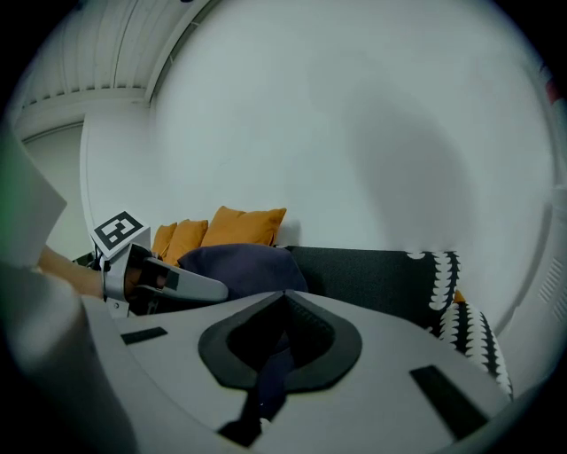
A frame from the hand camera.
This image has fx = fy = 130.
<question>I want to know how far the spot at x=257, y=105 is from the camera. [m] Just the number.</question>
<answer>0.393</answer>
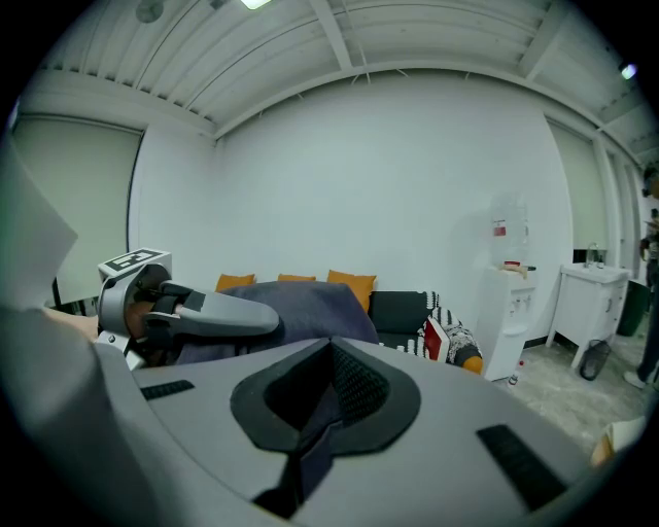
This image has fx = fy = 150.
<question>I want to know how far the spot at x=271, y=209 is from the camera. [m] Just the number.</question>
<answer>1.516</answer>
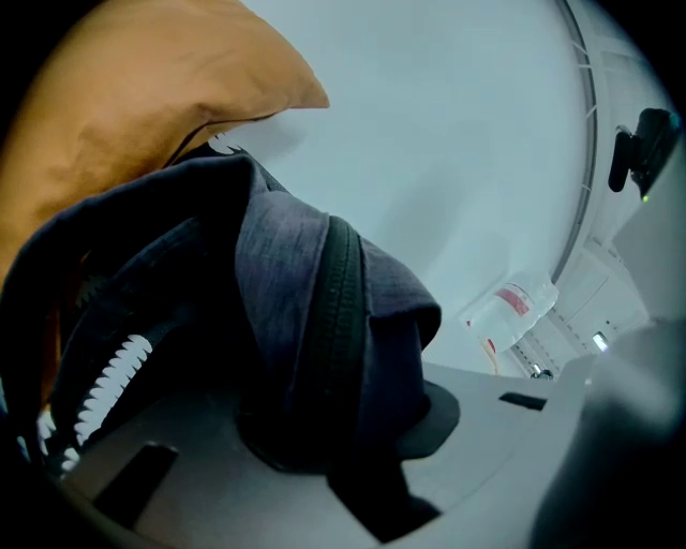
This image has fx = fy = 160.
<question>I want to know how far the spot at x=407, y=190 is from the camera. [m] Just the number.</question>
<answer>0.332</answer>
